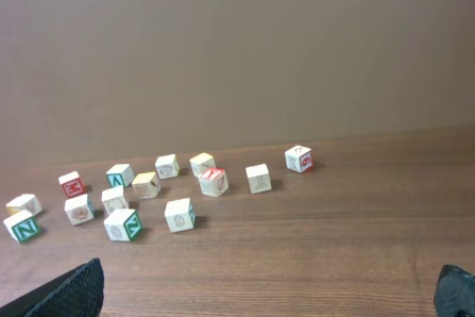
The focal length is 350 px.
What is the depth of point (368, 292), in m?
0.31
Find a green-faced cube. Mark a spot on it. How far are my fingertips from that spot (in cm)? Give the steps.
Where the fingertips would meet: pixel (269, 281), depth ≈ 9.5 cm
Green-faced cube: pixel (21, 224), depth ≈ 47.3 cm
Forward = object depth − fingertip depth = 47.3 − 9.5 = 37.8 cm
Right of the fingertips ≈ -34.4 cm
Down from the fingertips ≈ 6.3 cm
Distance = √(forward² + right² + down²) = √(37.8² + (-34.4)² + 6.3²) = 51.5 cm
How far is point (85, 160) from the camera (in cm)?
72.2
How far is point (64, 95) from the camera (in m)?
0.66
